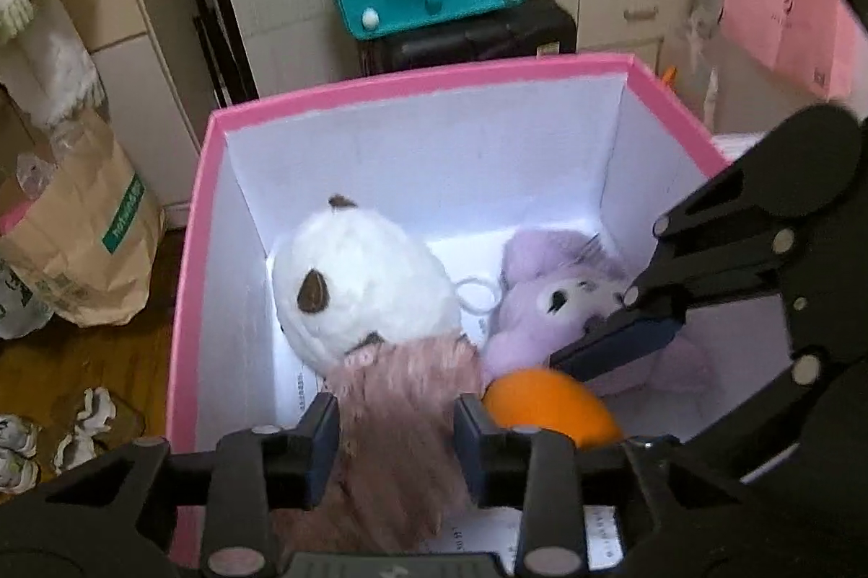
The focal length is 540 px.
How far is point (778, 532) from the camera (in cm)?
5.6
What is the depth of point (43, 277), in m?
0.81
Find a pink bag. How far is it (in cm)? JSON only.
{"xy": [788, 16], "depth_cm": 69.6}
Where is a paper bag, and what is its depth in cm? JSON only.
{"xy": [73, 238], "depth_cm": 81.2}
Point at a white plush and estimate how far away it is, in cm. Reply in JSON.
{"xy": [363, 289], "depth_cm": 21.1}
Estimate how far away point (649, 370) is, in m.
0.22
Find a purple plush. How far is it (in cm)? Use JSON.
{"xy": [558, 297], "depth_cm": 23.3}
